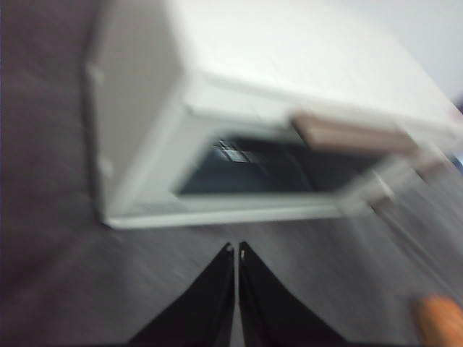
### Please estimate how far the oven at x=238, y=93 lies ahead of the gripper tips along its pointing axis.
Roughly 9.1 cm ahead of the tips.

### Describe the move, relative to the hand, that would put the fingertips at the bread at x=440, y=322.
Go 26.3 cm right, 25.8 cm down and 22.6 cm forward.

### To point directly at the oven at x=238, y=93, which way does the arm need to shift in the wrist camera view, upward or downward?
Looks like up.

